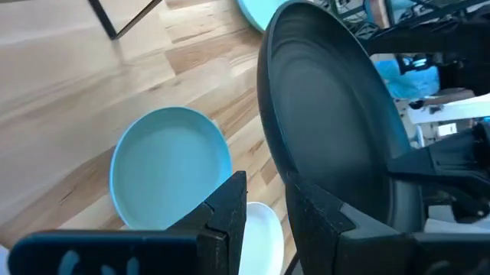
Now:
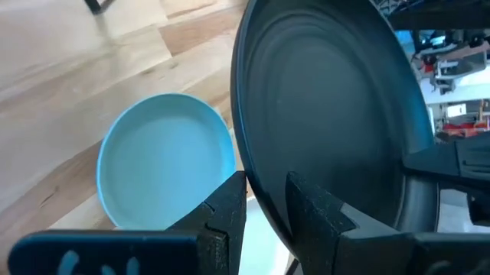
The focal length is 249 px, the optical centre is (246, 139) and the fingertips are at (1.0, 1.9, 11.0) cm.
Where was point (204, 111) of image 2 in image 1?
[203, 123]
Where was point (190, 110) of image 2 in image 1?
[191, 122]
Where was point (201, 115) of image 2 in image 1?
[201, 127]
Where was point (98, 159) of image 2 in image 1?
[111, 163]
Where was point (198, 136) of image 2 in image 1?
[198, 145]
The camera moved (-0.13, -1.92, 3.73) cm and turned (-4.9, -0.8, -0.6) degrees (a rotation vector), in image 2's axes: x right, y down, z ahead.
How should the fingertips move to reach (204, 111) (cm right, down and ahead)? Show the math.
In image 1: (203, 123)
Lens distortion: small
Corrected for the turn = (203, 123) rotated by (4.9, 0.8, 0.6) degrees = (206, 101)
Disparity in y = 101 − 111 = -10 px
Pixels from centre = 101 − 139 = -38 px
Depth = (focal length × move down − pixels from centre × move ahead) ÷ disparity = (249 × (-1.92) − (-38) × 3.73) ÷ (-10) = (-478.08 − (-141.74)) ÷ (-10) = -336.34 ÷ (-10) = 33.6 cm
Right of the camera = (x − centre x) × depth ÷ focal length = (204 − 246) × 33.6 ÷ 249 = -5.7 cm
Down from the camera = (y − centre y) × depth ÷ focal length = (111 − 139) × 33.6 ÷ 249 = -3.8 cm
From the fingertips = (right, down, depth) − fingertips = (-5.7, -3.8, 33.6) − (1.0, 1.9, 11.0) = (-6.7, -5.7, 22.6) cm
If I closed now, would that point be between the fingertips? no
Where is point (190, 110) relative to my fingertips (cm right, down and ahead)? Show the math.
In image 1: (191, 122)
Lens distortion: small
Corrected for the turn = (191, 122) rotated by (4.9, 0.8, 0.6) degrees = (194, 100)
Disparity in y = 100 − 110 = -10 px
Pixels from centre = 100 − 139 = -39 px
Depth = (focal length × move down − pixels from centre × move ahead) ÷ disparity = (249 × (-1.92) − (-39) × 3.73) ÷ (-10) = (-478.08 − (-145.47)) ÷ (-10) = -332.61 ÷ (-10) = 33.3 cm
Right of the camera = (x − centre x) × depth ÷ focal length = (190 − 246) × 33.3 ÷ 249 = -7.5 cm
Down from the camera = (y − centre y) × depth ÷ focal length = (110 − 139) × 33.3 ÷ 249 = -3.9 cm
From the fingertips = (right, down, depth) − fingertips = (-7.5, -3.9, 33.3) − (1.0, 1.9, 11.0) = (-8.5, -5.8, 22.3) cm
If I closed now, would that point be between the fingertips? no
